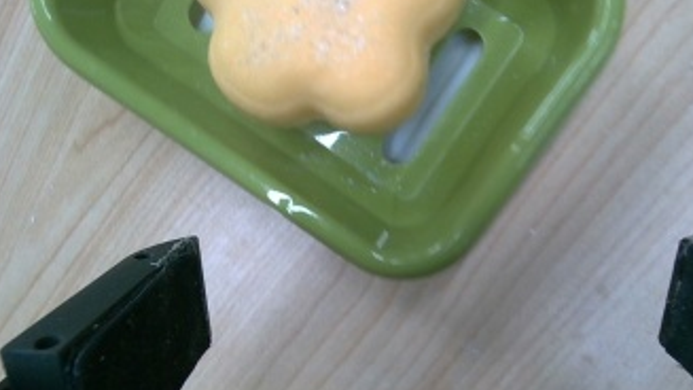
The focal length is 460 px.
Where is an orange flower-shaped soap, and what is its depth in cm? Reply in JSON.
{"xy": [318, 54], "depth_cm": 9.7}
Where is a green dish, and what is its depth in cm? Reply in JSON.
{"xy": [399, 215], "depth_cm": 12.9}
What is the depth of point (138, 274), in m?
0.07
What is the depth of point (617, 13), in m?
0.10
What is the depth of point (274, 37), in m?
0.10
